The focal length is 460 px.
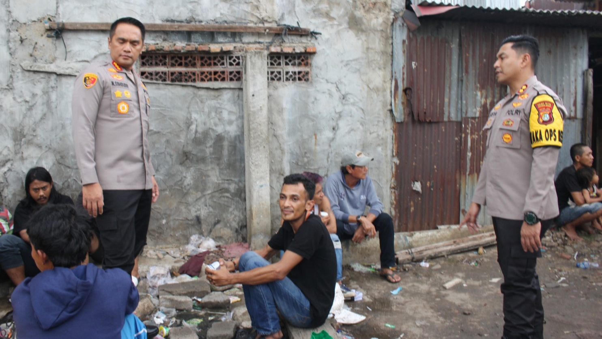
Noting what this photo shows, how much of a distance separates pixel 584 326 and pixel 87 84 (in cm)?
406

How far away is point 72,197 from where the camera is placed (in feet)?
15.7

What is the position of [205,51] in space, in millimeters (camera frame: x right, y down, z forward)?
(-1004, -1246, 4875)

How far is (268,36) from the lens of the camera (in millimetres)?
5082

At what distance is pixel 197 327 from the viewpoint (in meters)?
3.53

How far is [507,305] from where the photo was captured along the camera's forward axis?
2.86 meters

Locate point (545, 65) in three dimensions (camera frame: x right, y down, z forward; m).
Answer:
(3.16, -1.34, 5.97)

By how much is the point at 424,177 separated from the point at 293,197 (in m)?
3.04

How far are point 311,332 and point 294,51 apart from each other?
315cm

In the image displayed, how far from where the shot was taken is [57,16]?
183 inches

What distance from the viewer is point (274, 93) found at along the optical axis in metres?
5.14

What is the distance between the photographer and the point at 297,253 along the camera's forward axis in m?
2.86

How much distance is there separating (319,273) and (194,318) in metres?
1.27

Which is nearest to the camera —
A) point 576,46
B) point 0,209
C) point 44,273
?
point 44,273

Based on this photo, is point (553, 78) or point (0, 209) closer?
point (0, 209)

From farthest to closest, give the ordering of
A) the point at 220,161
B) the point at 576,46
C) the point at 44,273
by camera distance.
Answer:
1. the point at 576,46
2. the point at 220,161
3. the point at 44,273

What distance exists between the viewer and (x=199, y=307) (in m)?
3.86

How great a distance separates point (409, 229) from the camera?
18.6ft

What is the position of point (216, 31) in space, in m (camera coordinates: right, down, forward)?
(-0.91, -1.47, 4.94)

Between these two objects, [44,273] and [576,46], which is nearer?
[44,273]

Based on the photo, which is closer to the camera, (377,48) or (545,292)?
(545,292)

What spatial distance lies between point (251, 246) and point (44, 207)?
2964 millimetres

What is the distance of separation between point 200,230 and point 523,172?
348cm
